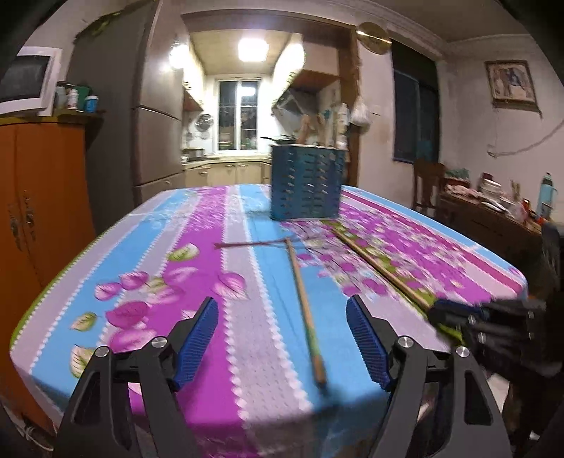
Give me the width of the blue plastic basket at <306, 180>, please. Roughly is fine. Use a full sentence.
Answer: To fit around the blue plastic basket at <306, 180>, the fingers should spread 13 cm.
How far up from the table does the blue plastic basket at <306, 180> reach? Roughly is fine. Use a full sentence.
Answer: In this pose, the height of the blue plastic basket at <306, 180> is 13 cm.
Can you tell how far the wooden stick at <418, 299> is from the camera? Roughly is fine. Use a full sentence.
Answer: The wooden stick at <418, 299> has a depth from the camera of 19 cm.
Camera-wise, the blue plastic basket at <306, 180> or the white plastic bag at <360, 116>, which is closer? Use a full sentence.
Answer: Looking at the blue plastic basket at <306, 180> and the white plastic bag at <360, 116>, what sits nearer the lens is the blue plastic basket.
